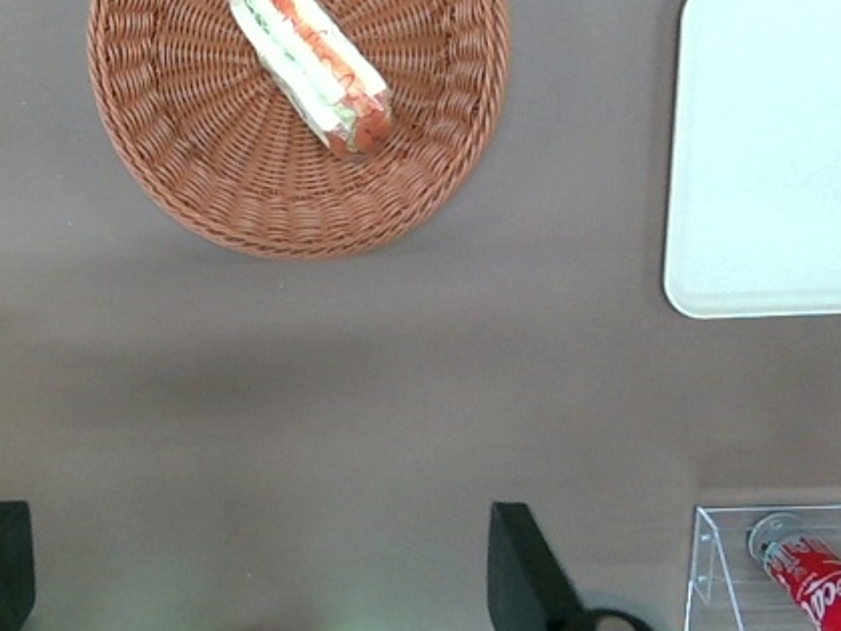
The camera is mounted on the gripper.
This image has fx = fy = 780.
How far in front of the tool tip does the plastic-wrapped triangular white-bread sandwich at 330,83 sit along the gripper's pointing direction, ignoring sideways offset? 34.8 cm along the approach axis.
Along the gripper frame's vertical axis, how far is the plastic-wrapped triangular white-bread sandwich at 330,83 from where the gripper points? Shift 11.1 cm up.
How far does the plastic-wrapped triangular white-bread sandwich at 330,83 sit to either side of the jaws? Estimate: 1.8 cm to the right.
